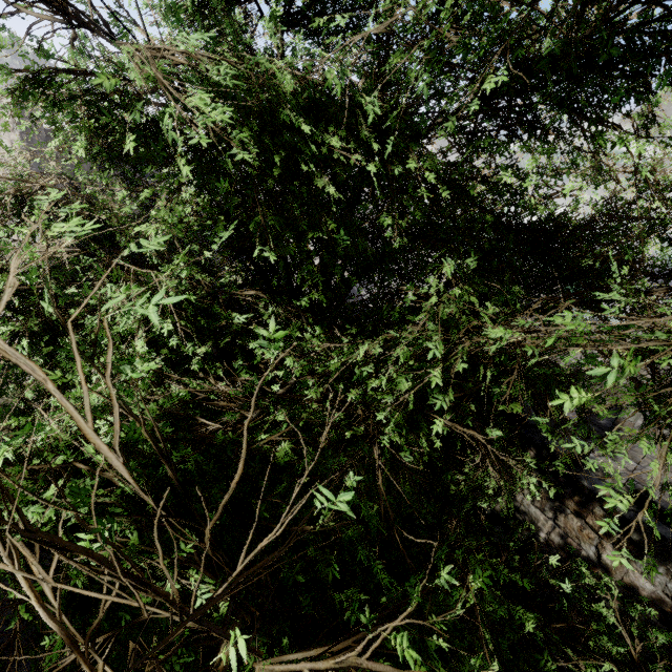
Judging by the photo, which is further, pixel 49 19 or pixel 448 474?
pixel 448 474

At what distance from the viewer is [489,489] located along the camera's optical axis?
473 cm

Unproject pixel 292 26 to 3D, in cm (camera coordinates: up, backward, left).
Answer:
(306, -332, 43)

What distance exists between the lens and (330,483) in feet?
8.40

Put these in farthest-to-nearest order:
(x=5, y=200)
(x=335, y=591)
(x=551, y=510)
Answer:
(x=551, y=510), (x=5, y=200), (x=335, y=591)

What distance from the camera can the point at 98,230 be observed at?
464 cm

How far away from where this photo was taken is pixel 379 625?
1.41 m

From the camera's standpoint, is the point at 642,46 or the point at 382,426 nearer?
the point at 642,46

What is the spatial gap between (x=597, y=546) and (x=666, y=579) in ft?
2.56

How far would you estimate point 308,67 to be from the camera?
2.72 metres

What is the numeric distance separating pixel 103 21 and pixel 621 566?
317 inches

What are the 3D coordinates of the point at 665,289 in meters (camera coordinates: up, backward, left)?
(0.52, -3.75, -3.68)

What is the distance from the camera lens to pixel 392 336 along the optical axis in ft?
12.1

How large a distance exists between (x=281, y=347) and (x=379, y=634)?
2.45 metres

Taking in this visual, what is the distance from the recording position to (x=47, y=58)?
2.34 metres

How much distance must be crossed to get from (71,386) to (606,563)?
282 inches

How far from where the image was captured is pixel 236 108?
2248mm

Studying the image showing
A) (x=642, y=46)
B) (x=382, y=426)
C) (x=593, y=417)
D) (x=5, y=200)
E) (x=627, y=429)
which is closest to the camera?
(x=627, y=429)

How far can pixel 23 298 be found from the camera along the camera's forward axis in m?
3.71

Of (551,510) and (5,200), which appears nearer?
(5,200)

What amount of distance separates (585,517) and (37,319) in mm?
7402

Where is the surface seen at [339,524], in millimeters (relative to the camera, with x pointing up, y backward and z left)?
(-1172, -2090, -23)

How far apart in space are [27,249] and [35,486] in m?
1.14
